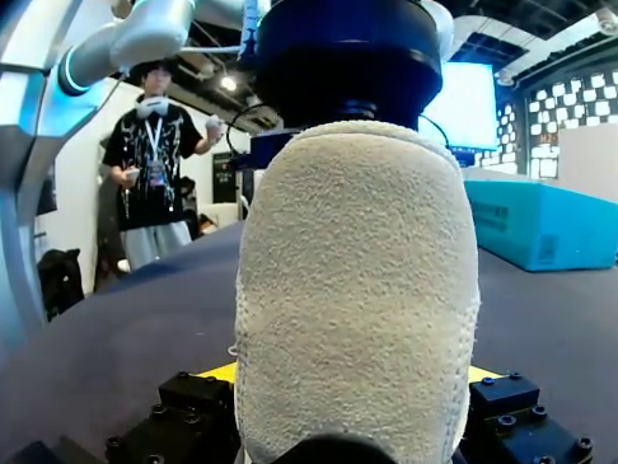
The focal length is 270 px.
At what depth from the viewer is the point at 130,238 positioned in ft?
3.653

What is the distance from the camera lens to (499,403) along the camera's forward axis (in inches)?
2.04

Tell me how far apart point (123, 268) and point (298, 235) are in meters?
2.023

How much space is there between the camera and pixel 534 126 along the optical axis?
161.65 inches

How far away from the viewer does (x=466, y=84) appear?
132.4cm

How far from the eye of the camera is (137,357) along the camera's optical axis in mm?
161

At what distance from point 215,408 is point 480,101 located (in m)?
1.874

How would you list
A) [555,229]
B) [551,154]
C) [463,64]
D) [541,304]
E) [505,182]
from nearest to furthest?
[541,304] → [555,229] → [505,182] → [463,64] → [551,154]

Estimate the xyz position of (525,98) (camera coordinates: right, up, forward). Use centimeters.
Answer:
(486.2, 343.3, 420.0)

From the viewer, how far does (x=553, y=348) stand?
12.9cm

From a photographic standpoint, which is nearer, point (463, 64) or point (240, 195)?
point (463, 64)

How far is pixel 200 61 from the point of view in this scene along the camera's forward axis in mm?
3938

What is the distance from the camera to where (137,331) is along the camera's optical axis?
19.9cm

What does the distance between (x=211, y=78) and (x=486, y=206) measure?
5.761m

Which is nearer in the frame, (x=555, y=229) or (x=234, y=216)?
(x=555, y=229)

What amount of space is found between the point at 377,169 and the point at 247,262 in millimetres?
38

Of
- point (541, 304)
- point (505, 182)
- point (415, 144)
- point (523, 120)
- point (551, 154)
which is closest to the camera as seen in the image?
point (415, 144)

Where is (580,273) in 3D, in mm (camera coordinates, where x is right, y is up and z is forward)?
(447, -54, 269)

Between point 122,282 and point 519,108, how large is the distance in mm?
7192

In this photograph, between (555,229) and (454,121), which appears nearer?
(555,229)

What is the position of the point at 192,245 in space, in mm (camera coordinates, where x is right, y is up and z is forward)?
(-258, -25, 552)

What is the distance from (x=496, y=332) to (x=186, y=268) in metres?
0.412

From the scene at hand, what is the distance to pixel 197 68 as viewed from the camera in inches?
161.61
